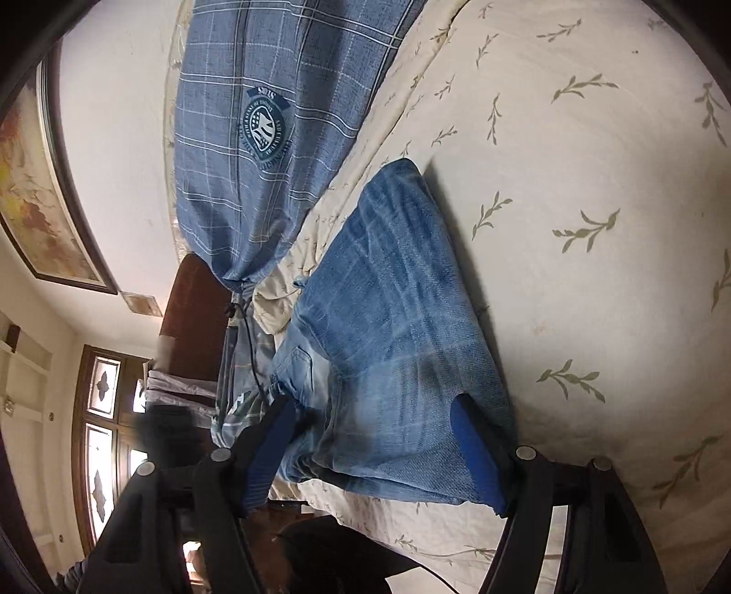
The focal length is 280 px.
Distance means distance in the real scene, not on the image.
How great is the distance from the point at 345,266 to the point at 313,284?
44 mm

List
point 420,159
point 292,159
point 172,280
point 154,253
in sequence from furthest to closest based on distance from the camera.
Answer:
point 172,280 → point 154,253 → point 292,159 → point 420,159

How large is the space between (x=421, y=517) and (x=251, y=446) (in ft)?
0.40

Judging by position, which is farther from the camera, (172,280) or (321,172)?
(172,280)

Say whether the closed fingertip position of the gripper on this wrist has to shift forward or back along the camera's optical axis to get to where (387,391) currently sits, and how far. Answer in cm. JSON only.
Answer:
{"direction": "forward", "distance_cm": 2.7}

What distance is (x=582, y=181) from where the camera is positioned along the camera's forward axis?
2.51 inches

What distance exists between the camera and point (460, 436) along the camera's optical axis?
0.314 feet

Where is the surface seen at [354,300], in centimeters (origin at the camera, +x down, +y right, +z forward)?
(-1.4, -1.1, 18.9)

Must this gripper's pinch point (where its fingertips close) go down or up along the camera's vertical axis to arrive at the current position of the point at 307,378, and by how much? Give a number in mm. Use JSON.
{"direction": "down", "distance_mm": 30}

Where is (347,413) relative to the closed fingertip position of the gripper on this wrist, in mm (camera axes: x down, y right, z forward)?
(30, -18, 69)

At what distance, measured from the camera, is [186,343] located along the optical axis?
3.047 ft

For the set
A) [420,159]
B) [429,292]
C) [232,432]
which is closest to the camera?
[429,292]

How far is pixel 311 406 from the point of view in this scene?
0.30 metres

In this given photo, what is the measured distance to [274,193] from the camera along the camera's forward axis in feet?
1.54

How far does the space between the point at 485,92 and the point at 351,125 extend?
0.966ft

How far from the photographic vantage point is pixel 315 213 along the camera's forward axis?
0.50 meters

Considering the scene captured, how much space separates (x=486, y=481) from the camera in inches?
2.81

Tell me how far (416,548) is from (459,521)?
5.8 centimetres

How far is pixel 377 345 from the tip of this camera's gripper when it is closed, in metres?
0.05

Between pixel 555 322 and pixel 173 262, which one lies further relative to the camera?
pixel 173 262

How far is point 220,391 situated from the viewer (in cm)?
65.5

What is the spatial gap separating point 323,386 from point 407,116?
270 millimetres

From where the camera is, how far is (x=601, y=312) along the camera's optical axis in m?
0.06

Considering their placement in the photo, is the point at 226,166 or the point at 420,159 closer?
the point at 420,159

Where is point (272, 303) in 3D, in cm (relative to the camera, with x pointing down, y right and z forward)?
(-4.0, -21.2, 58.0)

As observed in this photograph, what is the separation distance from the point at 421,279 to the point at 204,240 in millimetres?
721

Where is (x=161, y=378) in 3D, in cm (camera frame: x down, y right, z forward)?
(20.8, -76.7, 80.7)
